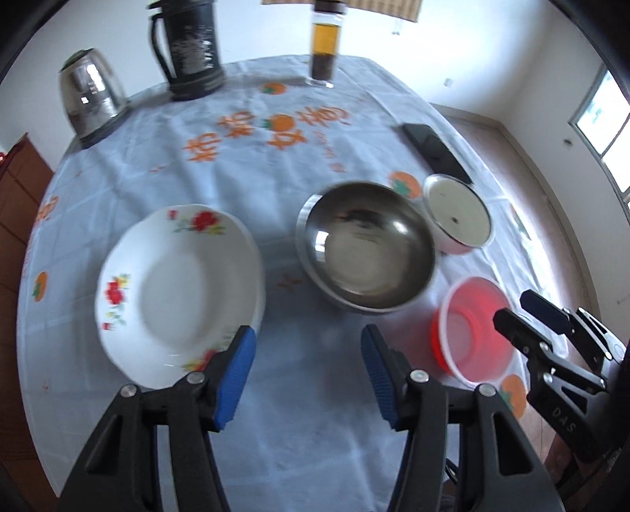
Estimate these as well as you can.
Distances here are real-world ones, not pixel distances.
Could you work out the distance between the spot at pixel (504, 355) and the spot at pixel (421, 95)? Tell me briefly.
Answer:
Roughly 99.2 inches in a straight line.
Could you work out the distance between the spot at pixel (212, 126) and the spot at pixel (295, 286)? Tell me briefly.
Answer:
Roughly 12.4 inches in a straight line.
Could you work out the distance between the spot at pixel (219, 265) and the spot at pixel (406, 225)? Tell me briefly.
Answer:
Roughly 7.3 inches in a straight line.
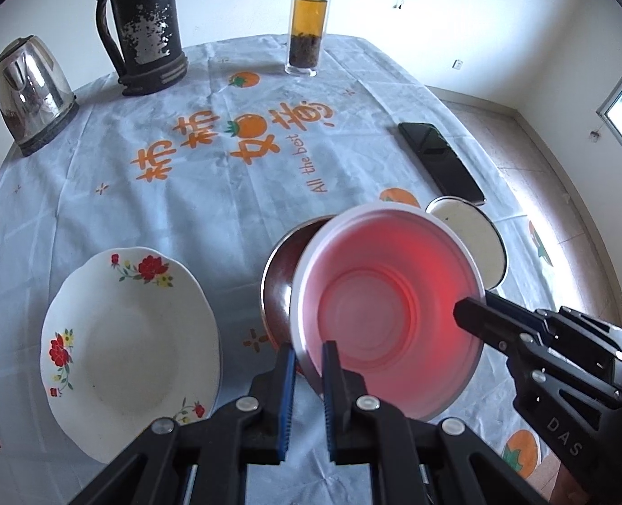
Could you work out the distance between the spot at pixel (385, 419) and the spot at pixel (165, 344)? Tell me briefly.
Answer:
Roughly 7.4 inches in a straight line.
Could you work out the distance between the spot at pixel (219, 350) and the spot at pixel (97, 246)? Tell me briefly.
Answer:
Roughly 7.8 inches in a straight line.
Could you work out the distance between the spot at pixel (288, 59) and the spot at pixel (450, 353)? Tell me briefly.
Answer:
Roughly 19.9 inches in a straight line.
